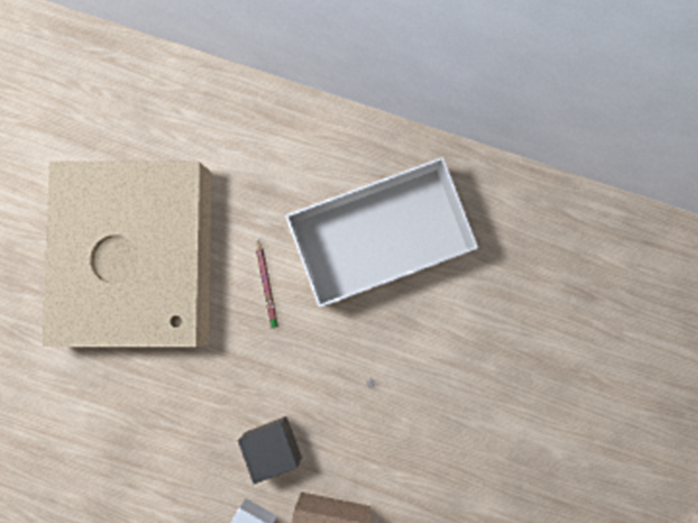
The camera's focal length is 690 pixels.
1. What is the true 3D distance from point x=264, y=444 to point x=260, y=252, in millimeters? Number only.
215
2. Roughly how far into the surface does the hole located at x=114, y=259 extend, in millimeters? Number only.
12
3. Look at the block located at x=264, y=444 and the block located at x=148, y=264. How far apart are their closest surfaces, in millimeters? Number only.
110
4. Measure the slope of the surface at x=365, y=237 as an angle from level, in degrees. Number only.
0
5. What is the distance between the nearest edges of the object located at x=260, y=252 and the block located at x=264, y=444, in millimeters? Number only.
101
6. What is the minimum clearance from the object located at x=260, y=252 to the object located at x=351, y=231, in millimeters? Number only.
42
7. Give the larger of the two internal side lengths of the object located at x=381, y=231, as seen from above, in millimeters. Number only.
180
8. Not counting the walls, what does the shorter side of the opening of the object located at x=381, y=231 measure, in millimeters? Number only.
102
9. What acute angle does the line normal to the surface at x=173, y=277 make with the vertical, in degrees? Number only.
0
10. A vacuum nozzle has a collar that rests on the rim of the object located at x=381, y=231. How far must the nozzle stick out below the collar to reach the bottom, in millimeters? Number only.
60
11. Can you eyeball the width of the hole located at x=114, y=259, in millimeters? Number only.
53
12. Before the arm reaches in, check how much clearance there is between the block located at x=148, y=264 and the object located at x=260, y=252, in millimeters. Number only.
54
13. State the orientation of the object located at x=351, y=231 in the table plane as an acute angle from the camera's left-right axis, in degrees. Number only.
20
